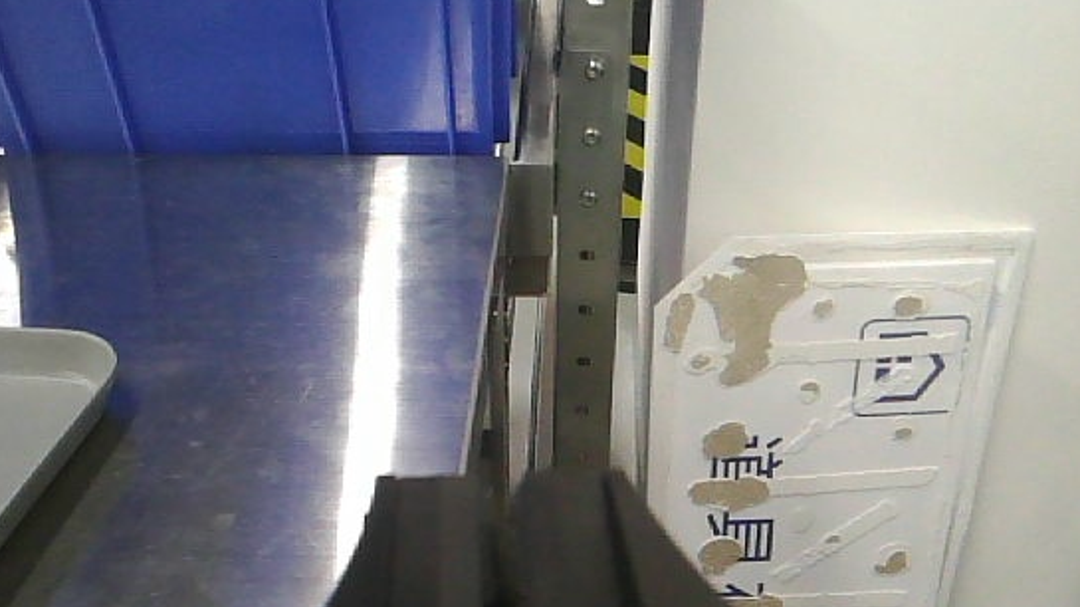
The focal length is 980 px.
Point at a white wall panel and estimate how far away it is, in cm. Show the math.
Pixel: (847, 427)
Edges: (652, 413), (973, 487)
Size in pixels = √((973 - 652)² + (487 - 413)²) = 329 px
True size ≈ 31.3 cm
Distance from the camera = focal length · true size / size in pixels = 980 · 31.3 / 329 = 93.2 cm
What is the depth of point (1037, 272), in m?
0.83
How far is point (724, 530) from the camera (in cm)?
94.0
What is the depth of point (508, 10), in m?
0.56
